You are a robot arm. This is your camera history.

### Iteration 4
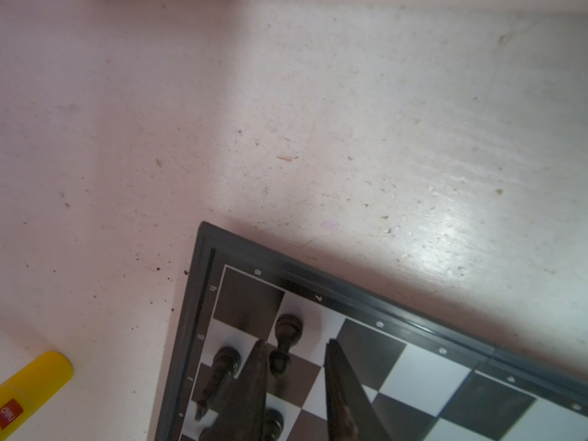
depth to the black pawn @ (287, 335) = 4.1 inches

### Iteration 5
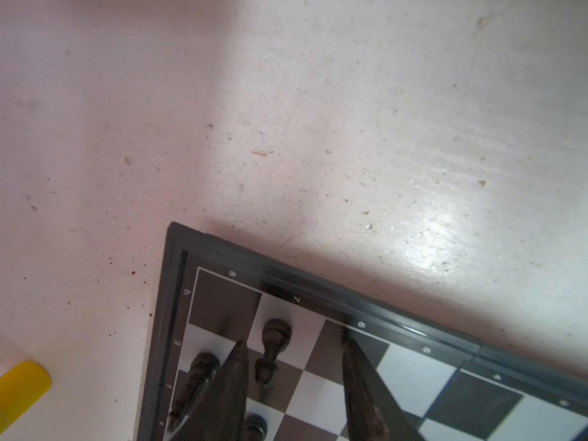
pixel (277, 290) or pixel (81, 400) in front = Pixel (277, 290)

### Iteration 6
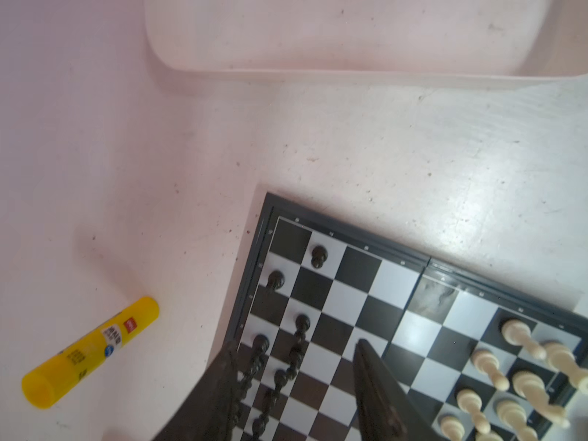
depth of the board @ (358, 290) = 7.4 inches

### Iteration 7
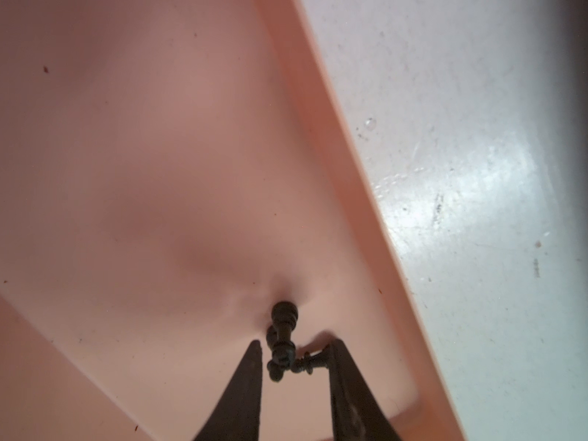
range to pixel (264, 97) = 3.4 inches
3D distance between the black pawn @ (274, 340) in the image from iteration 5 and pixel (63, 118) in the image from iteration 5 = 5.1 inches

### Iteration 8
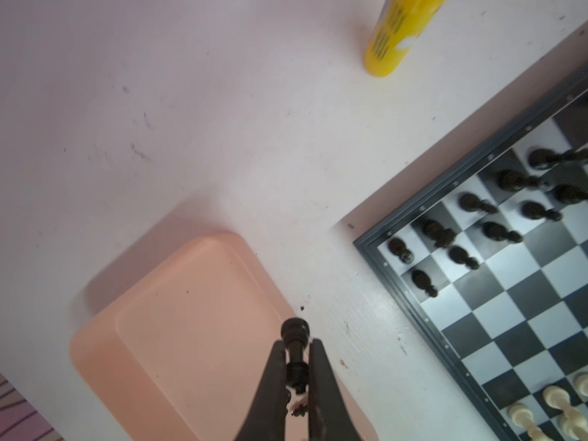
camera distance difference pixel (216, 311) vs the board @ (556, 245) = 2.5 inches
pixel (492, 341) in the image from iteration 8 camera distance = 7.7 inches
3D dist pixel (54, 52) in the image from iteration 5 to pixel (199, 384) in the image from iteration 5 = 5.7 inches
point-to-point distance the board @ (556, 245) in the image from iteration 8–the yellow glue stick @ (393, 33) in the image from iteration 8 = 7.1 inches
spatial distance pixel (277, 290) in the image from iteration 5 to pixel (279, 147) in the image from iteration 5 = 2.1 inches
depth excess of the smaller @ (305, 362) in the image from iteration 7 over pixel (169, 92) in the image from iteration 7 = 1.4 inches
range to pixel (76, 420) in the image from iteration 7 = 5.3 inches
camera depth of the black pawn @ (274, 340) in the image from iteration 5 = 3.9 inches
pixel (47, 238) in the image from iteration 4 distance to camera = 5.6 inches
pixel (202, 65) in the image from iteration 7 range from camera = 3.3 inches
